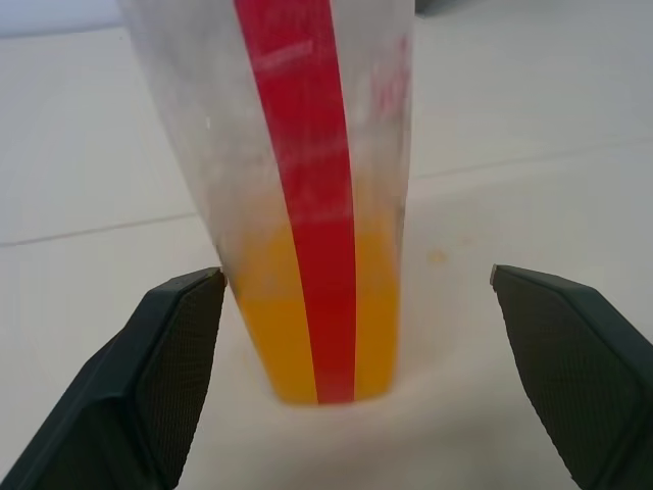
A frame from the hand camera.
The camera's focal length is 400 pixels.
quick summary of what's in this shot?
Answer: A clear cup with a red stripe and some orange at the bottom stands on a pale tiled-looking surface between two dark gripper fingers.
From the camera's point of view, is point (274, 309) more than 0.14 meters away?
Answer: no
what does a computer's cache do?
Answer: It keeps frequently used data close at hand so it can be accessed faster.
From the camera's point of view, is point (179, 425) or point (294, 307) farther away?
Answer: point (294, 307)
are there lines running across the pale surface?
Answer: Yes, thin seam lines
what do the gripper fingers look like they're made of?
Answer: Dark plastic or rubber
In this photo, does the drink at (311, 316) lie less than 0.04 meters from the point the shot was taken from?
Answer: no
